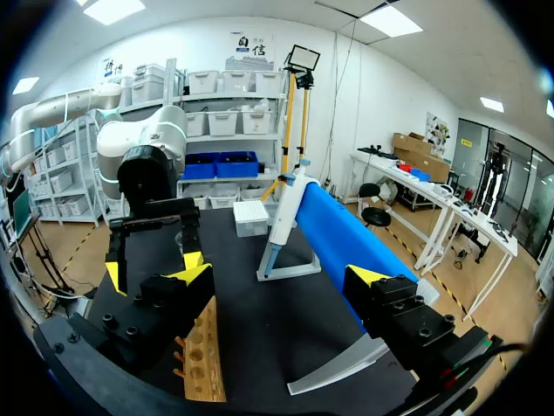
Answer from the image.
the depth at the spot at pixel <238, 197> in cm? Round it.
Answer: 192 centimetres
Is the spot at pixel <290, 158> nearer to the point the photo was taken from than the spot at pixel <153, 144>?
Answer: no
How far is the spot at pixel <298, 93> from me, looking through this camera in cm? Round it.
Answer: 200 centimetres
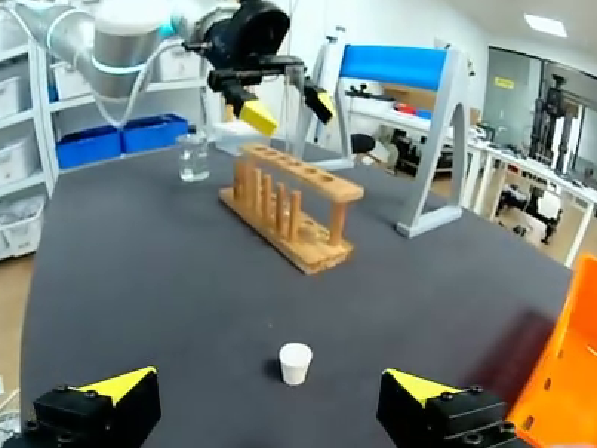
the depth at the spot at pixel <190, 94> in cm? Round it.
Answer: 229 centimetres
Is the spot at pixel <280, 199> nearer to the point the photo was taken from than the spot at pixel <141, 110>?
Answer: yes
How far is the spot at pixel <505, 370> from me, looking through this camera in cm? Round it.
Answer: 21 centimetres
